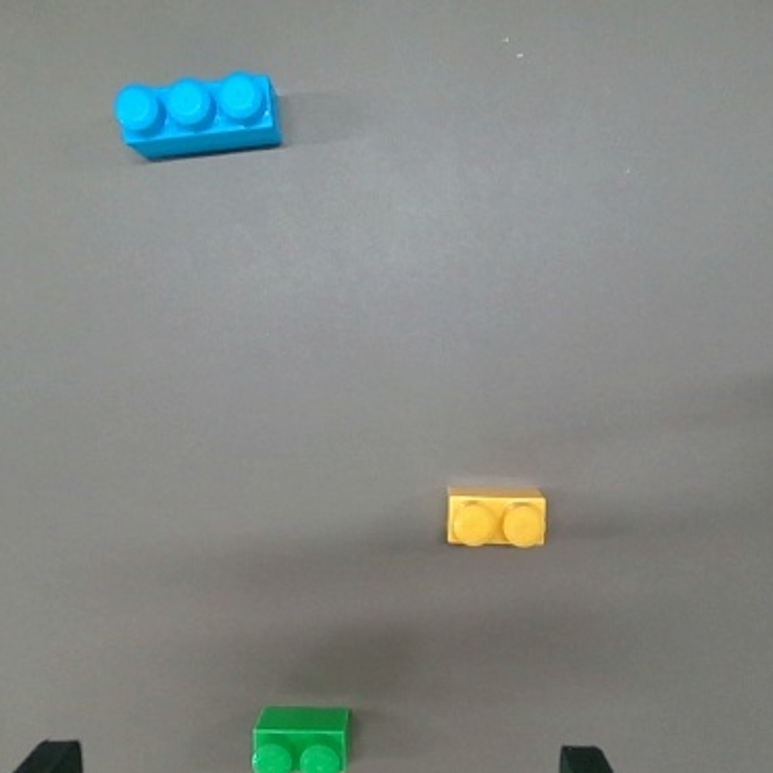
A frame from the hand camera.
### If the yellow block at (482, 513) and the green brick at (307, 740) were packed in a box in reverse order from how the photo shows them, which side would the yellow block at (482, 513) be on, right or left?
left

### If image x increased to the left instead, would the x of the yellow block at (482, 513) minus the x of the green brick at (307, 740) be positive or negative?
negative

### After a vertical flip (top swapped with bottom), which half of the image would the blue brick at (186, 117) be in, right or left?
left

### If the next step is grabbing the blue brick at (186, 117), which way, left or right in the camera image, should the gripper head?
left

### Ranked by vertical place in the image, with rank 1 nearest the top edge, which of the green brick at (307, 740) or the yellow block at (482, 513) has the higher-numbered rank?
the green brick

